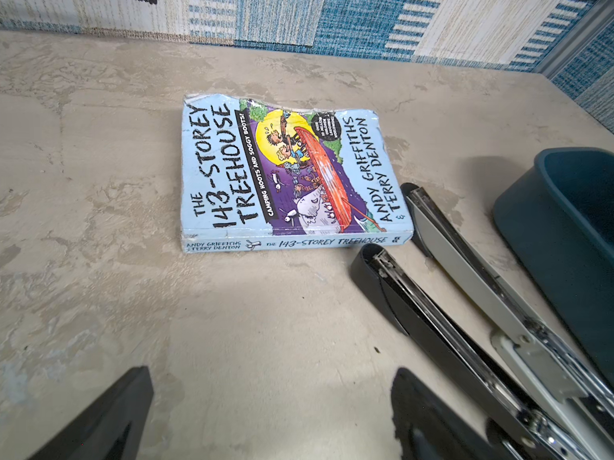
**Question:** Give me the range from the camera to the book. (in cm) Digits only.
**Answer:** 23.0

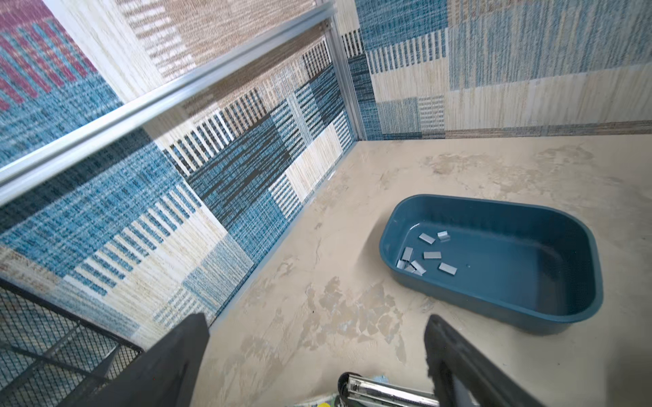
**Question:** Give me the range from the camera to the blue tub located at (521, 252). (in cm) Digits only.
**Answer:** 35.4

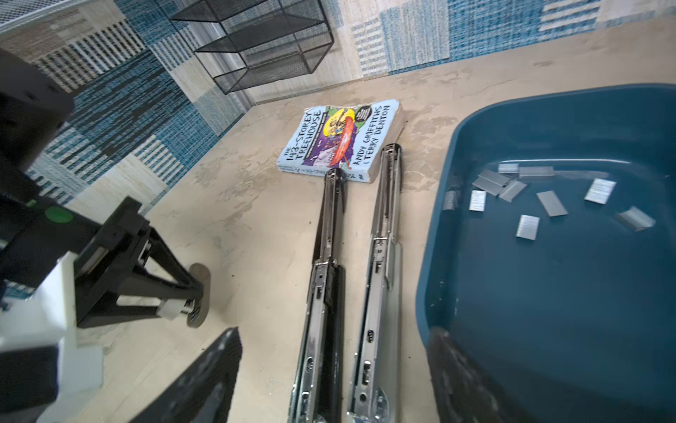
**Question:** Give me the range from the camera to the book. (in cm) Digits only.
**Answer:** 38.5

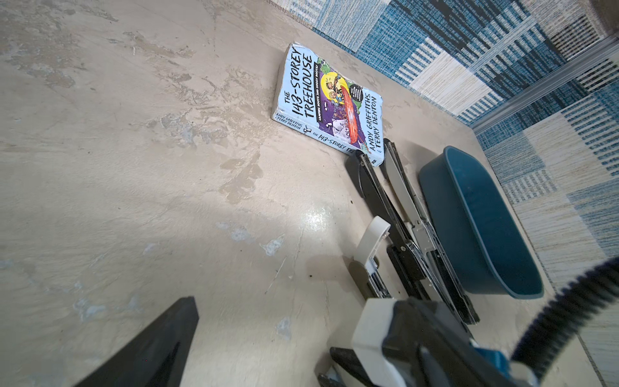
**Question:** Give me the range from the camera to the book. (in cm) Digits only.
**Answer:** 33.4

